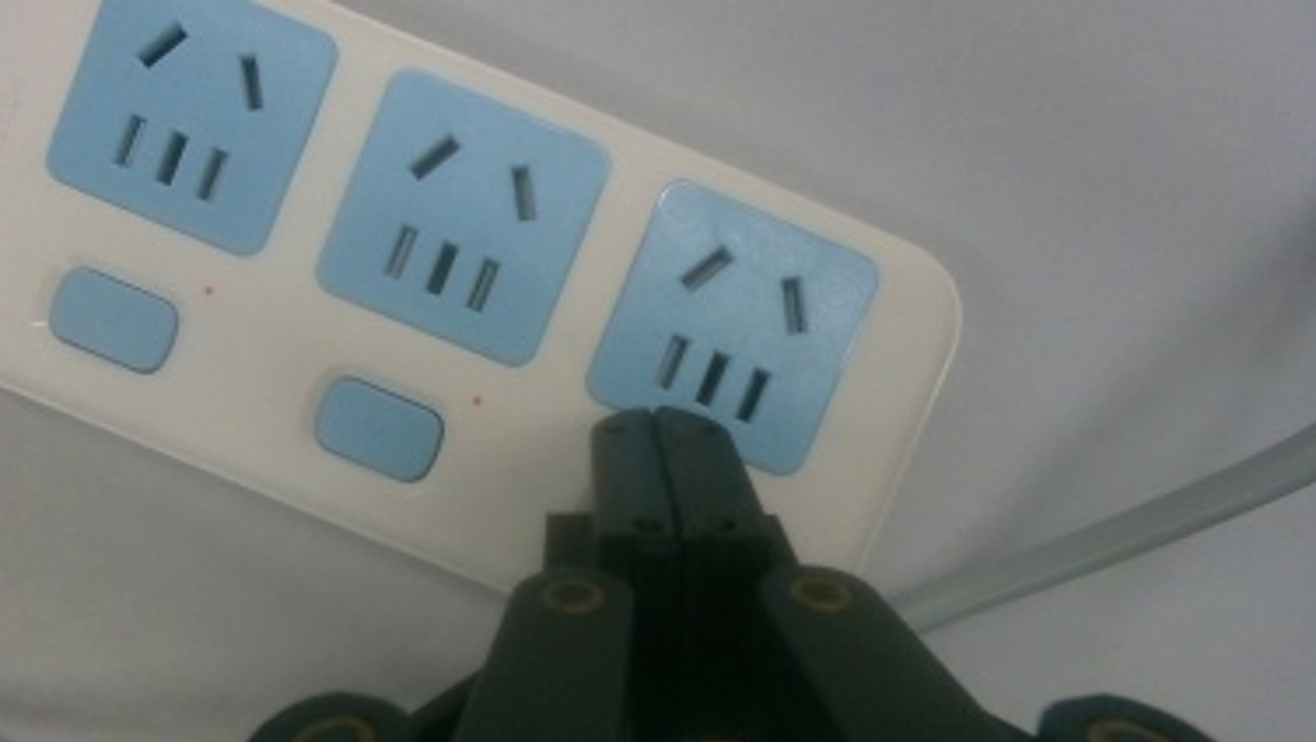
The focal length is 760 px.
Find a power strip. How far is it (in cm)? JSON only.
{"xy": [421, 299], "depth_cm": 10.8}
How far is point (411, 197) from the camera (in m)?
0.107
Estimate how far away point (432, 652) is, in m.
0.141
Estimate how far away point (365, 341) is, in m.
0.108
